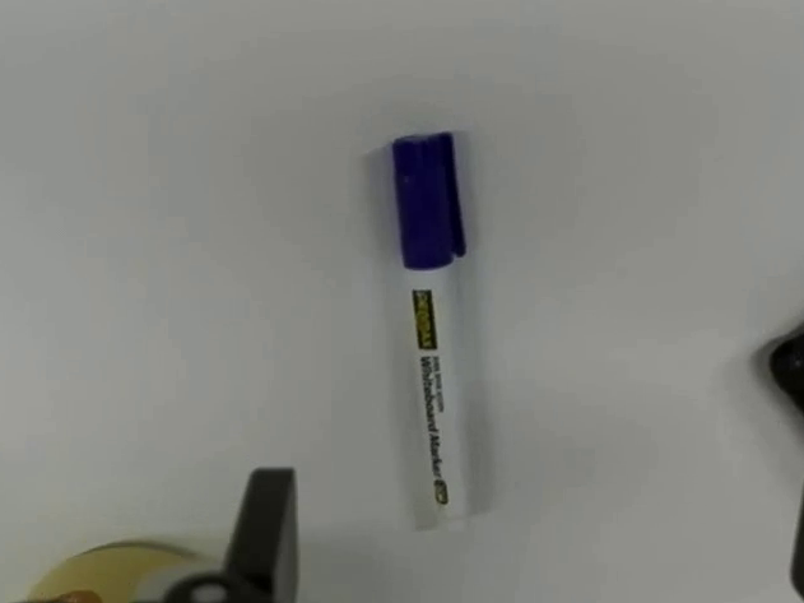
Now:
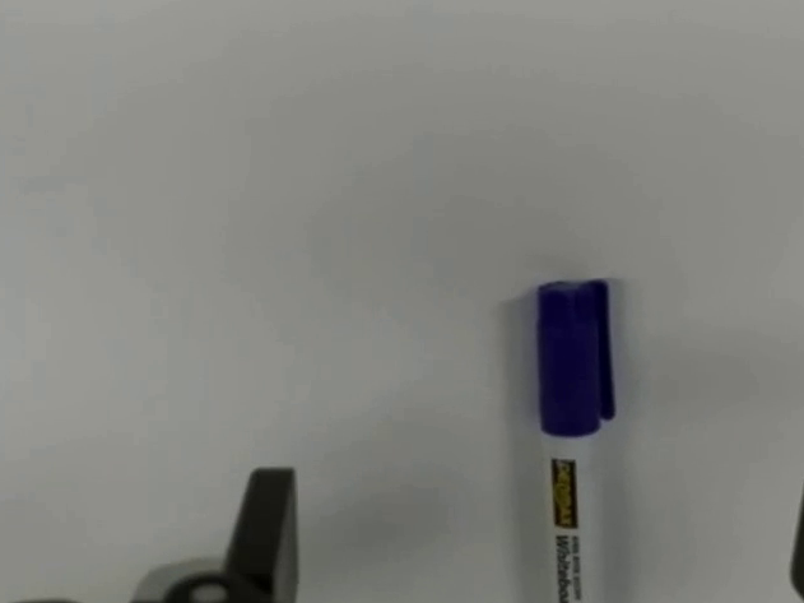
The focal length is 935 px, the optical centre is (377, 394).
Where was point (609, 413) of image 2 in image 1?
[460, 250]
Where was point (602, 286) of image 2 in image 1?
[448, 138]
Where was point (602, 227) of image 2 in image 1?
[445, 85]
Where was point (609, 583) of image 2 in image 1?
[470, 401]
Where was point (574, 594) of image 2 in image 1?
[438, 407]
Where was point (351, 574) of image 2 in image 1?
[248, 401]
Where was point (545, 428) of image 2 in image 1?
[406, 264]
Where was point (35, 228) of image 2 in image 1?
out of view
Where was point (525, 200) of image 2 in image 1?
[377, 62]
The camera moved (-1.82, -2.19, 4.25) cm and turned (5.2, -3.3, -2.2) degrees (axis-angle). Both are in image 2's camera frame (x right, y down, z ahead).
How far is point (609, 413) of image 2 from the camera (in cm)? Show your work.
Same point in image 1: (460, 250)
Lens distortion: small
With the camera's turn undone = (460, 250) rotated by (-5.2, 3.3, 2.2) degrees = (517, 340)
Parallax in x = 517 − 609 = -92 px
Pixels from centre = 517 − 377 = 140 px
Depth = (focal length × move right − pixels from centre × move ahead) ÷ parallax = (935 × (-1.82) − 140 × 4.25) ÷ (-92) = (-1701.7 − 595) ÷ (-92) = -2296.7 ÷ (-92) = 25.0 cm
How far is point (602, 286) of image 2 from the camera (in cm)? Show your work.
Same point in image 1: (448, 138)
Lens distortion: small
With the camera's turn undone = (448, 138) rotated by (-5.2, 3.3, 2.2) degrees = (509, 230)
Parallax in x = 509 − 602 = -93 px
Pixels from centre = 509 − 377 = 132 px
Depth = (focal length × move right − pixels from centre × move ahead) ÷ parallax = (935 × (-1.82) − 132 × 4.25) ÷ (-93) = (-1701.7 − 561) ÷ (-93) = -2262.7 ÷ (-93) = 24.3 cm
